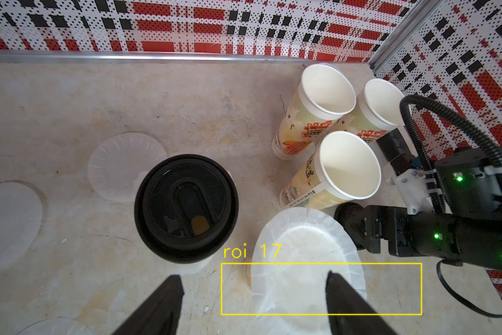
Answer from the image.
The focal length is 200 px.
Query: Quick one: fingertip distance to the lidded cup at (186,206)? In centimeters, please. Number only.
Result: 9.5
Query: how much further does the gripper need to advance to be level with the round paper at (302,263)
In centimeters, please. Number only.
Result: 7.1
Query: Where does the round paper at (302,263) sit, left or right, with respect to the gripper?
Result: right
